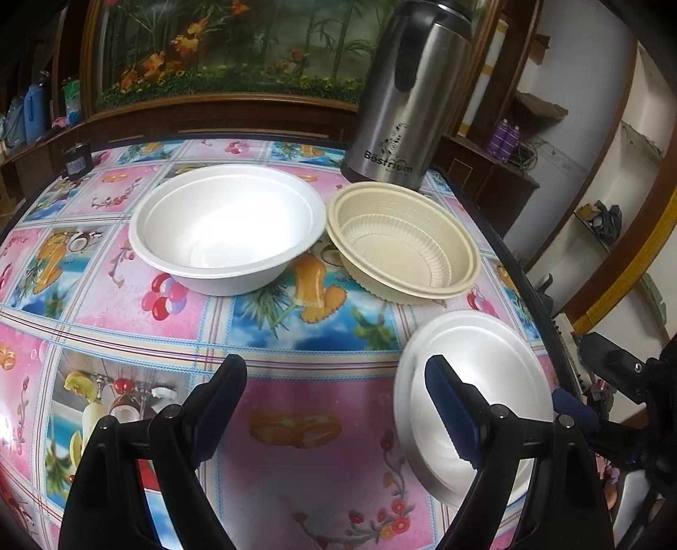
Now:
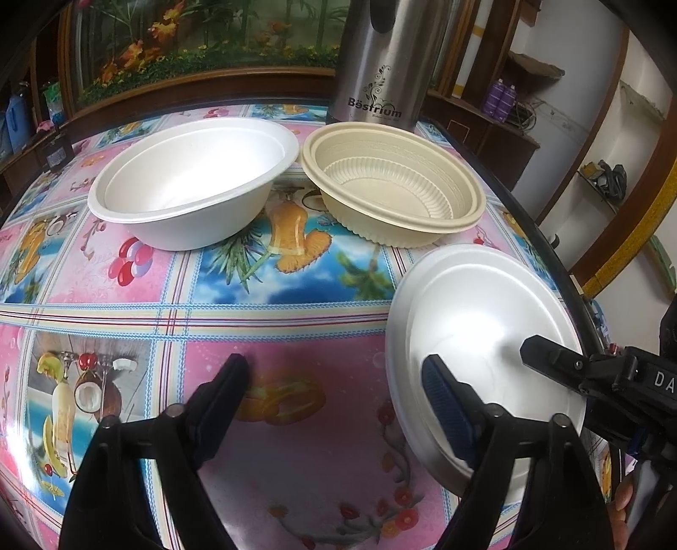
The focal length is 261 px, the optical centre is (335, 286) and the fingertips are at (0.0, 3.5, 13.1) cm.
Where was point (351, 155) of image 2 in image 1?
[366, 212]
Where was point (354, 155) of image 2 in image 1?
[369, 212]
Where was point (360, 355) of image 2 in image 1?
[369, 395]
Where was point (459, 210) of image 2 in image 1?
[457, 271]
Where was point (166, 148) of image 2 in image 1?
[198, 188]
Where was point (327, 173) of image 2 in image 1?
[345, 232]
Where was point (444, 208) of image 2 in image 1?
[444, 267]
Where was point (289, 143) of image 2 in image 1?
[317, 208]
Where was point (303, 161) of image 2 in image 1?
[327, 227]
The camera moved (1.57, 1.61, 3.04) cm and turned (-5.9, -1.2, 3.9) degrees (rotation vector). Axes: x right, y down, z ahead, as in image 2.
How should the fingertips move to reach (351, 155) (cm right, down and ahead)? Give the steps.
Match in image 1: (366, 212)
Lens distortion: too large to triangulate
Depth ≈ 21.1 cm
Right of the camera ≈ 1.5 cm
Down from the camera ≈ -11.7 cm
Offset = (right, down, depth) − fingertips = (1.5, -11.7, 21.1) − (0.0, 3.5, 13.1) = (1.5, -15.2, 8.0) cm
Between the fingers? no
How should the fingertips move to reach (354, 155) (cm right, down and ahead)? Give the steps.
Match in image 1: (369, 212)
Lens distortion: too large to triangulate
Depth ≈ 21.2 cm
Right of the camera ≈ 1.7 cm
Down from the camera ≈ -11.7 cm
Offset = (right, down, depth) − fingertips = (1.7, -11.7, 21.2) − (0.0, 3.5, 13.1) = (1.7, -15.2, 8.1) cm
Between the fingers? no
